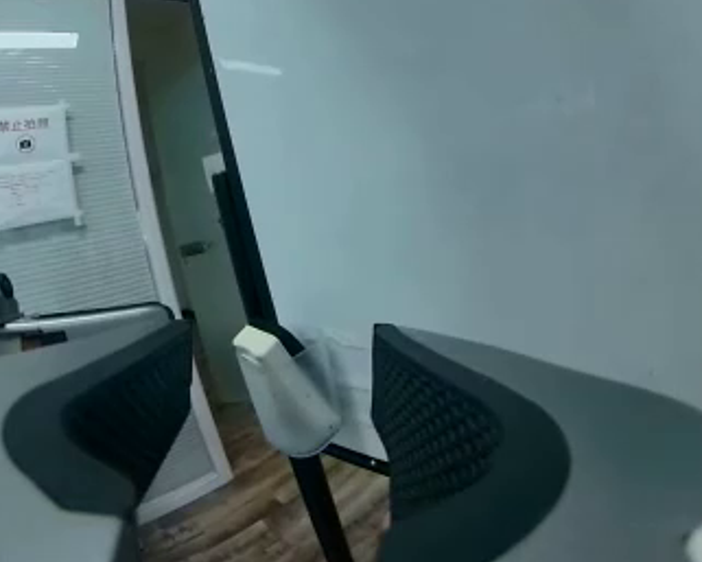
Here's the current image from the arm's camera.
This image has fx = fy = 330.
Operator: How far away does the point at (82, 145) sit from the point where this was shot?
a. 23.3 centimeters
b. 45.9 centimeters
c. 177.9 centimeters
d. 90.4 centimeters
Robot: d. 90.4 centimeters
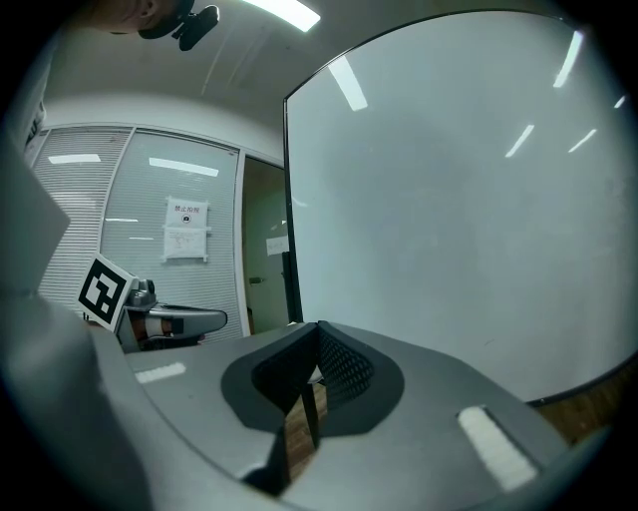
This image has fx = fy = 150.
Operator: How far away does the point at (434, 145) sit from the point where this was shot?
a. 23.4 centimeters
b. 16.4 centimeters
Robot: b. 16.4 centimeters
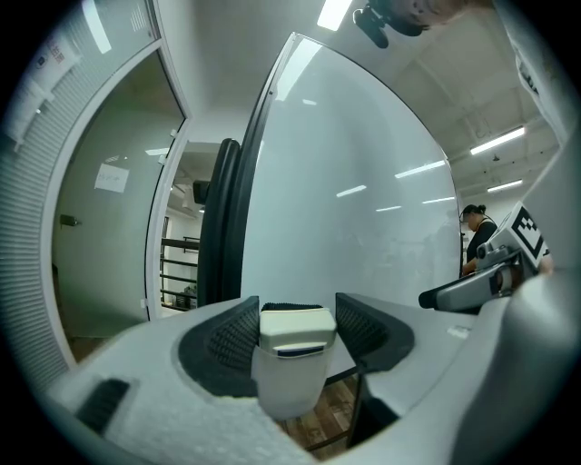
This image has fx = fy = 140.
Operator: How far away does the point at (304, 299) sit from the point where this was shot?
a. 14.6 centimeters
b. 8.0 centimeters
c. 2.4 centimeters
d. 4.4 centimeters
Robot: a. 14.6 centimeters
